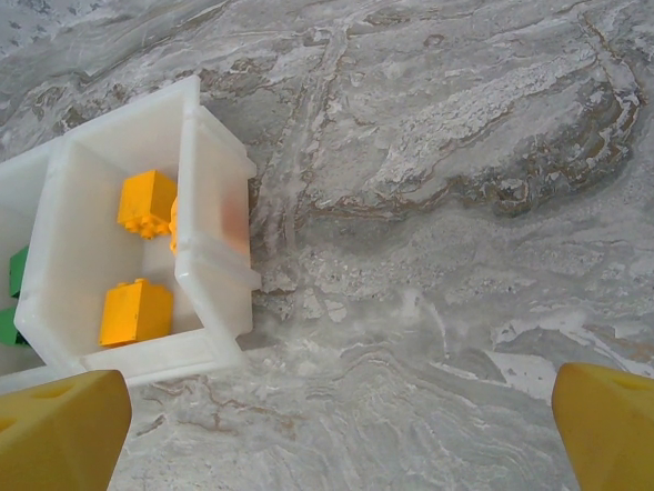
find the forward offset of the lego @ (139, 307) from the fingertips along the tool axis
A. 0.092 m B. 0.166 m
B.
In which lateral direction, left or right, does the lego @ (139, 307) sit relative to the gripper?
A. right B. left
B.
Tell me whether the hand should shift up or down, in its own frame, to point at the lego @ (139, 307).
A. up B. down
B.
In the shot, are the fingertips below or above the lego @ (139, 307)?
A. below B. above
A.
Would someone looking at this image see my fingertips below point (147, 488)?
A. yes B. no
B.
